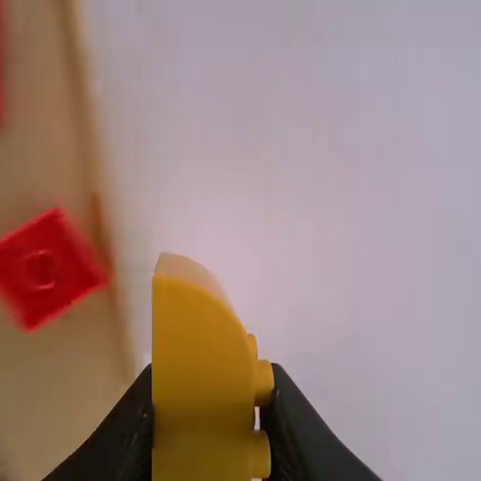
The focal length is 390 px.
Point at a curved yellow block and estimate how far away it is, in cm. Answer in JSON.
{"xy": [211, 380], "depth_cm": 7.2}
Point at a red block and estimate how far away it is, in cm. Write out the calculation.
Location: (40, 268)
Endpoints: (1, 294), (83, 244)
Apparent size = sqrt((83 - 1)**2 + (294 - 244)**2) = 96 px
True size ~ 3.1 cm
Distance from the camera = focal length * true size / apparent size = 390 * 3.1 / 96 = 12.6 cm
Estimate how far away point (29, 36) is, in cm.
14.5
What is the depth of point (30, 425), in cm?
15.4
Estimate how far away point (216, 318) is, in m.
0.07
